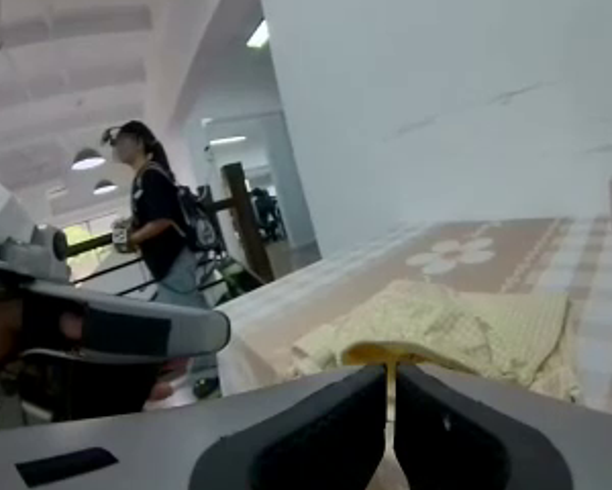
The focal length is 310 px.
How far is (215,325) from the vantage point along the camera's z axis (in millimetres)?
168

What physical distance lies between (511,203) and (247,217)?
2084mm

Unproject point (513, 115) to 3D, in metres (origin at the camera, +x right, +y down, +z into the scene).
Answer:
(0.385, -0.247, 0.465)

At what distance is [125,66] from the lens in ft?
13.502

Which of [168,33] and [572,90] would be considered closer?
[572,90]

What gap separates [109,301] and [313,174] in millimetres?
1043

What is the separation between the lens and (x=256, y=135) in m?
4.679

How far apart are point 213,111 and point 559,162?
4.634 m

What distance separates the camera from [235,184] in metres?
2.378

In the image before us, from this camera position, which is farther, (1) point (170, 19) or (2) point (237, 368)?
(1) point (170, 19)

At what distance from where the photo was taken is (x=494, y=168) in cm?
54.1

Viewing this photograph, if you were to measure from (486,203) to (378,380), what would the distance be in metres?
0.625

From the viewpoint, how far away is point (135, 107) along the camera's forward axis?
15.857 feet

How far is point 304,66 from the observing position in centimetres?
94.9

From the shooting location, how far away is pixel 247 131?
15.208 feet

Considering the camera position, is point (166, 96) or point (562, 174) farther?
point (166, 96)

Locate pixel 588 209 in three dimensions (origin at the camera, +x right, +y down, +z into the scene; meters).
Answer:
(0.496, -0.054, 0.401)
